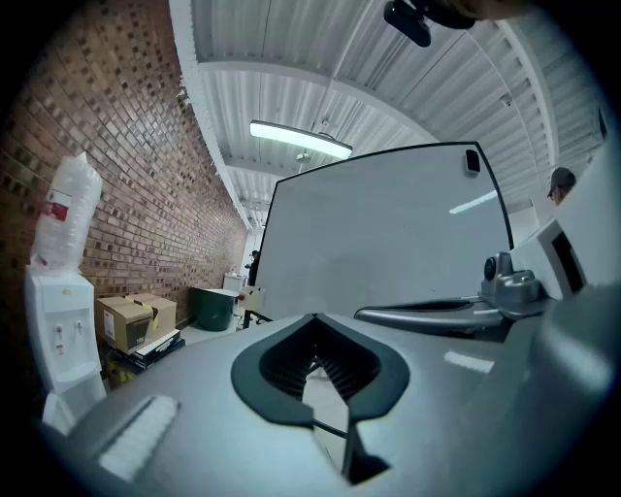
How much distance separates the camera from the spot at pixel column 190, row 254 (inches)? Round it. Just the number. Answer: 71
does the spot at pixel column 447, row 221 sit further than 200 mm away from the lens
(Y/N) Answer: Y
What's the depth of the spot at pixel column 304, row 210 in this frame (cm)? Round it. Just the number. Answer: 80
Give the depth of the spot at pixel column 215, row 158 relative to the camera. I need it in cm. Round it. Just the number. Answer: 185
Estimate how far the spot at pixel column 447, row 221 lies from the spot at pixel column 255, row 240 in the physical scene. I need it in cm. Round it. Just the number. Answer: 510
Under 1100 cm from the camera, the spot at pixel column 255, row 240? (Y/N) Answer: Y
